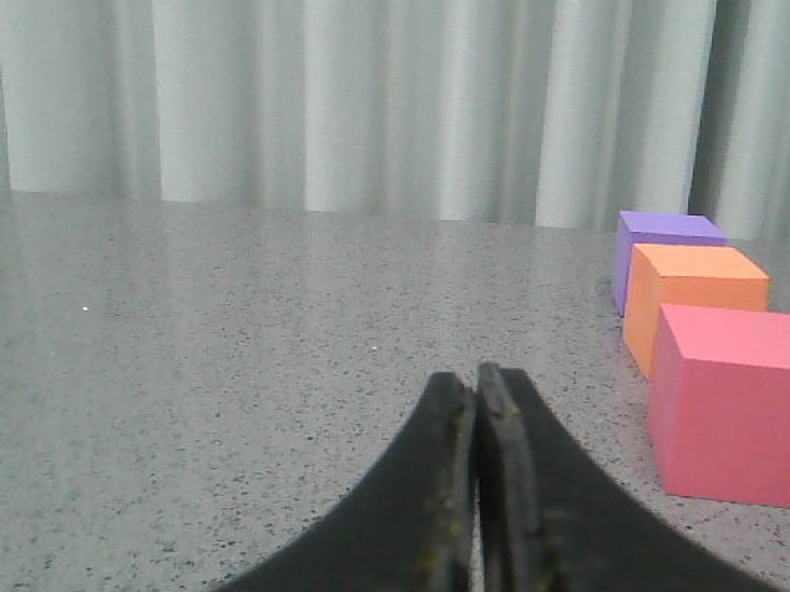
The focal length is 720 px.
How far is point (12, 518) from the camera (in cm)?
26.0
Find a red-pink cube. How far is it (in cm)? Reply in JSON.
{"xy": [746, 390], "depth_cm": 27.9}
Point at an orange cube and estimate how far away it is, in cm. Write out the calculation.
Pixel: (719, 278)
Endpoints: (624, 322), (741, 253)
Apparent size = sqrt((741 - 624)^2 + (322 - 253)^2) = 136 px
Physical size: about 7.7 cm
Distance = focal length * physical size / apparent size = 720 * 7.7 / 136 = 40.8 cm
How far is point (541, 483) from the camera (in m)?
0.08
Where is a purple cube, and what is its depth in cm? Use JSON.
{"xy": [665, 228], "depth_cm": 48.4}
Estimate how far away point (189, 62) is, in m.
0.69
